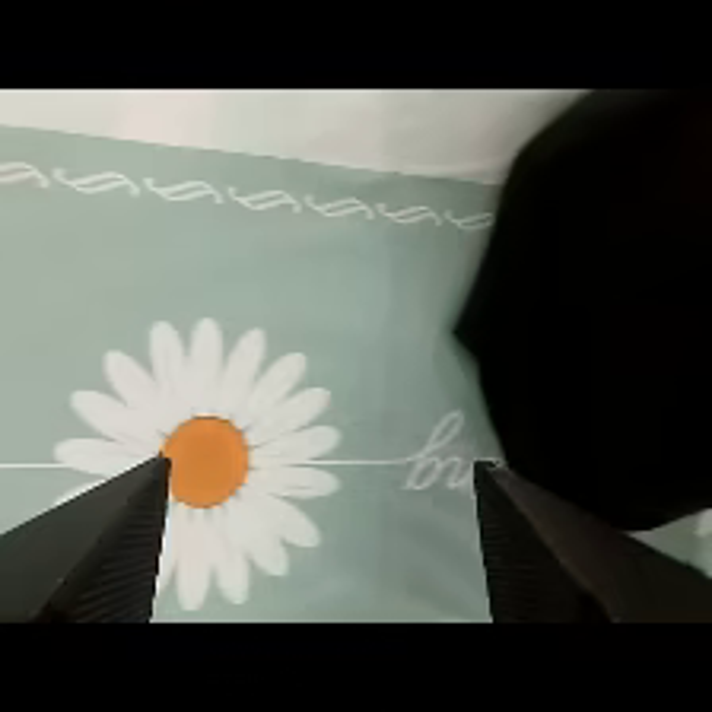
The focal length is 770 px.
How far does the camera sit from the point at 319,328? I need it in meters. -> 0.338
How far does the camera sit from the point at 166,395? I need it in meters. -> 0.314
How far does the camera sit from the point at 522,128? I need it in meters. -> 0.374
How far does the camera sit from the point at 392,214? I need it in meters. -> 0.351
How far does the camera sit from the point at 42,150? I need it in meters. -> 0.301
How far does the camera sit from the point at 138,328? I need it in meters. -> 0.311
